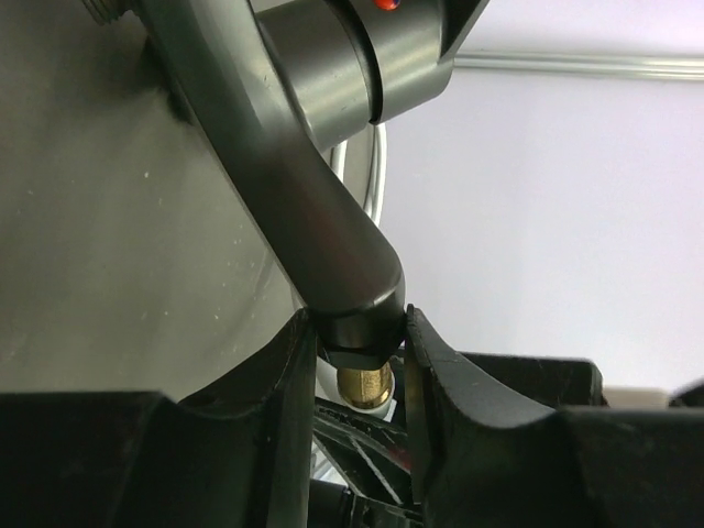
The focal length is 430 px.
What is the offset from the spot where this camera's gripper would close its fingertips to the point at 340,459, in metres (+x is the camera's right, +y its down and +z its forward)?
(-0.009, 0.071, 0.049)

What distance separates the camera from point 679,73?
0.76 m

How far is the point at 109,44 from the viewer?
0.556 ft

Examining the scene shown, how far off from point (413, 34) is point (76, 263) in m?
0.15

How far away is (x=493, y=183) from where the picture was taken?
80.2 cm

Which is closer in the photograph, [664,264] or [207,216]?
[207,216]

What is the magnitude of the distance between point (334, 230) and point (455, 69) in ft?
2.83

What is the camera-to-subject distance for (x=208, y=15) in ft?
0.36

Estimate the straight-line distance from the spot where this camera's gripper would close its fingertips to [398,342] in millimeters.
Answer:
17

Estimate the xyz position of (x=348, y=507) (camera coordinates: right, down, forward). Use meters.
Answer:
(-0.009, 0.239, 0.420)

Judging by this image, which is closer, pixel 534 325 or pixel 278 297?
pixel 278 297

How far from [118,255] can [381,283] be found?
13.3 centimetres

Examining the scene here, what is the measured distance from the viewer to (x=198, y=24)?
0.11m

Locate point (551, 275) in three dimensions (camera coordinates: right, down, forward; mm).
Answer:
(339, 19, 747)

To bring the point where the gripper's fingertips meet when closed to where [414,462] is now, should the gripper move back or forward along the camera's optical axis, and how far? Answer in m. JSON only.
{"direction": "back", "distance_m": 0.035}

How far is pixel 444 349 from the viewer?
10.4 cm

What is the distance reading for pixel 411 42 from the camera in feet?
0.48

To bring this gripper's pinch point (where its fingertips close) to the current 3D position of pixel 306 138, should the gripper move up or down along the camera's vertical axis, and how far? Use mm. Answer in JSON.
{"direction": "up", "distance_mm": 58}

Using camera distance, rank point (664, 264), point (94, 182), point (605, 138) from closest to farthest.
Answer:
1. point (94, 182)
2. point (664, 264)
3. point (605, 138)

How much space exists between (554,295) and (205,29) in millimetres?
744

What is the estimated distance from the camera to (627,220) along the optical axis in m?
0.74

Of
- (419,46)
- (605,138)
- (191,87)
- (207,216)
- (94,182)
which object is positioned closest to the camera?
(191,87)

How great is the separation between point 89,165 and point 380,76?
0.12m

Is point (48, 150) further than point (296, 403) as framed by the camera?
Yes

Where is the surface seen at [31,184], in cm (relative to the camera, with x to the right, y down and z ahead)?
(-11.2, -2.8, 14.5)

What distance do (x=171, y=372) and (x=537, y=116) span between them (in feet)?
2.64

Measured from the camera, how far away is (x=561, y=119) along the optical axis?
0.80 metres
